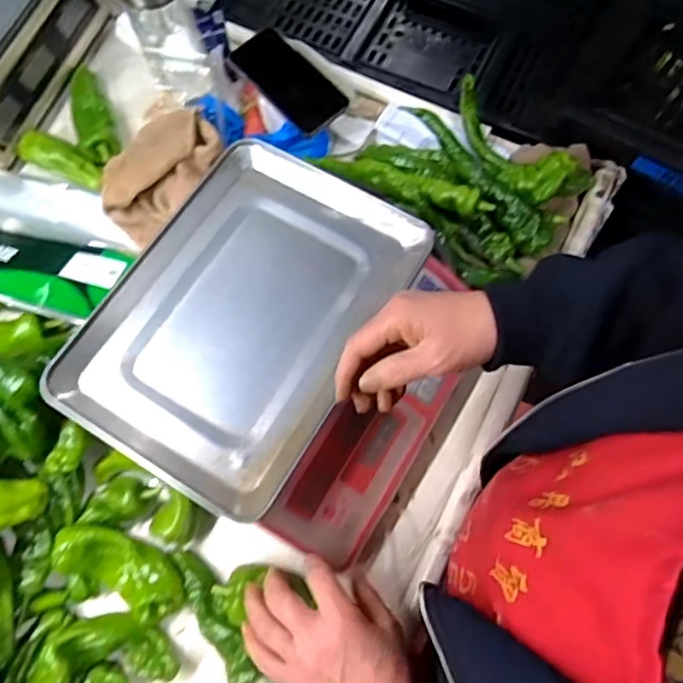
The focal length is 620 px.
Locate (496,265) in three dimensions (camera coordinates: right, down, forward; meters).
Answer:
(0.169, -0.083, 0.673)

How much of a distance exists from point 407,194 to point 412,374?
29.1cm

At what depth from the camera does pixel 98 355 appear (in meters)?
0.563

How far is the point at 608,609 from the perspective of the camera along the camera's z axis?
10.79 inches

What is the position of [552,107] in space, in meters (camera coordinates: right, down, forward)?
(0.245, -0.270, 0.714)

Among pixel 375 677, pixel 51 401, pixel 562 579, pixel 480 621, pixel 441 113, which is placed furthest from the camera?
pixel 441 113

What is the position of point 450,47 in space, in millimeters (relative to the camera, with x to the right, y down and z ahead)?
(146, -396, 830)

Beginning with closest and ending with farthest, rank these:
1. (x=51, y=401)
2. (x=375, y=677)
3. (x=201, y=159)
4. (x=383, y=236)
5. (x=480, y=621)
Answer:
(x=480, y=621) → (x=375, y=677) → (x=51, y=401) → (x=383, y=236) → (x=201, y=159)

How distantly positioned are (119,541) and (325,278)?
311mm

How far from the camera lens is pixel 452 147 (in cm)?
68.4

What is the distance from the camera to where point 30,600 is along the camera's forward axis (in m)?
0.575

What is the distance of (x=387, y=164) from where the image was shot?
677 mm

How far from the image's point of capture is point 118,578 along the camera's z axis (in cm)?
57.5

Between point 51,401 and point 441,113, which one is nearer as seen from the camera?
point 51,401

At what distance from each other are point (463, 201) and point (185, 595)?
0.472m

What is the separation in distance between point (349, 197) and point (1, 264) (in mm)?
390

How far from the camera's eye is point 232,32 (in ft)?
2.656

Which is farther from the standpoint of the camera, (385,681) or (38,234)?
(38,234)

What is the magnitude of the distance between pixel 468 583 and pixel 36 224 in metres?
0.600

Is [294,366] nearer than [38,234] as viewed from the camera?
Yes

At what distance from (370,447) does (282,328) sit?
14.3 centimetres

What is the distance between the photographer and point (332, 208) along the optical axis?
618mm

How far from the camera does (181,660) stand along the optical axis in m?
0.572
